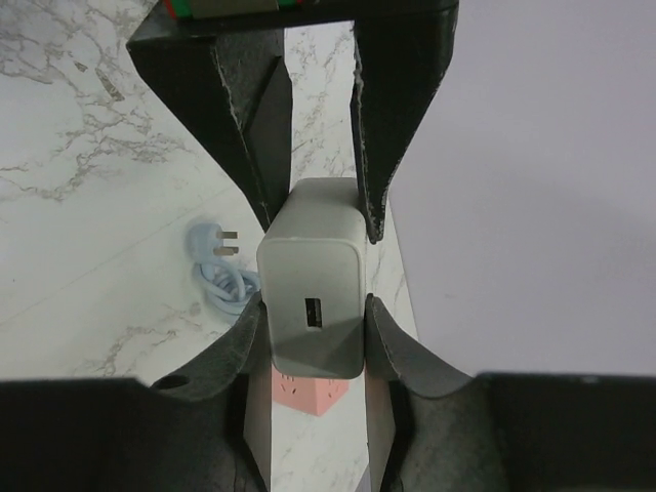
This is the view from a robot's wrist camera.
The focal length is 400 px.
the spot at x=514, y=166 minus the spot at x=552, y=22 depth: 10.4 cm
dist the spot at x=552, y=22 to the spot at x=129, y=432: 59.1 cm
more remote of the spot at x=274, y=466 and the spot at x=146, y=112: the spot at x=274, y=466
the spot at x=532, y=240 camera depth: 61.4 cm
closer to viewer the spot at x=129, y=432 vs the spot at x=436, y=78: the spot at x=129, y=432
